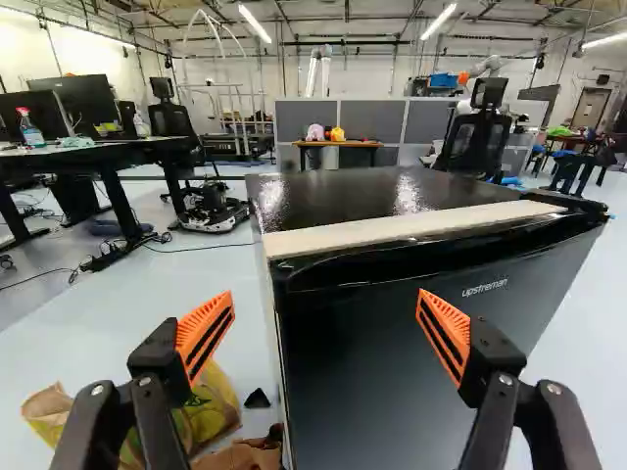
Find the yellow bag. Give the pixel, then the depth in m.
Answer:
(208, 406), 0.677 m

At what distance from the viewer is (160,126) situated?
2.020 metres

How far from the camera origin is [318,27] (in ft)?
20.077

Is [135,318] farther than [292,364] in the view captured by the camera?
Yes

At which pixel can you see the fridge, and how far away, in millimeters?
[382, 377], 269 millimeters

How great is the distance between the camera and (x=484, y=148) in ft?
5.238

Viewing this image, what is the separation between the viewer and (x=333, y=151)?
3046 millimetres

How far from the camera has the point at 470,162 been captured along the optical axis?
1.680 m

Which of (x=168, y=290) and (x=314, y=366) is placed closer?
(x=314, y=366)

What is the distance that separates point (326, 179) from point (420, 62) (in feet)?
27.267

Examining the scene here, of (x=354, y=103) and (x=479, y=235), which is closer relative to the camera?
(x=479, y=235)

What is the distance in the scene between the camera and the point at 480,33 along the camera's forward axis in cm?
608.9

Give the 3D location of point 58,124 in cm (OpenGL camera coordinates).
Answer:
(-186.9, 84.5, -158.0)

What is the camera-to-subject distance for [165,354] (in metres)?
0.113

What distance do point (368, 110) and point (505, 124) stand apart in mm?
1631

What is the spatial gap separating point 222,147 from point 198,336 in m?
5.893

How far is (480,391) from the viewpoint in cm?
10.9

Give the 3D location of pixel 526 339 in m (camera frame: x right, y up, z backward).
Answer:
(0.333, -0.155, -0.375)

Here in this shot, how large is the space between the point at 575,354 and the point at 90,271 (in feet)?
8.913
